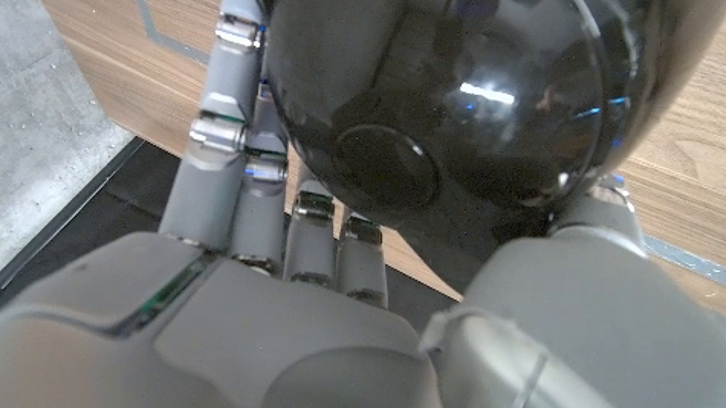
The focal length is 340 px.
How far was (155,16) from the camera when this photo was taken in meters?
0.36

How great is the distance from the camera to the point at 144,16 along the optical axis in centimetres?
37.0

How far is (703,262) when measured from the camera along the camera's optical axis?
0.31 m

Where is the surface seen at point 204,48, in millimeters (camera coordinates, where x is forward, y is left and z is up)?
(369, 179, 162)

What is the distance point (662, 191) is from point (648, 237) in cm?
5.1

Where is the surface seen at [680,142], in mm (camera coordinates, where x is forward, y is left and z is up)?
(256, -225, 40)

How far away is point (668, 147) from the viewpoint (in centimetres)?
26.1

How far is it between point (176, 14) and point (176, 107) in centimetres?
13.8

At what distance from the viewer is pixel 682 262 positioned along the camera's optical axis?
320mm

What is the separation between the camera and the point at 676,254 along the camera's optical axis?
317mm

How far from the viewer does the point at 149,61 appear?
0.42 m

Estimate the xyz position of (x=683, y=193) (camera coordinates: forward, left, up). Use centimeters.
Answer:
(27.9, -24.7, 0.8)

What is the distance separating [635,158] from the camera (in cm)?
27.5

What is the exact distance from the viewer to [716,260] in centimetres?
30.7

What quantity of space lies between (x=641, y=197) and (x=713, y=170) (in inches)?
1.75
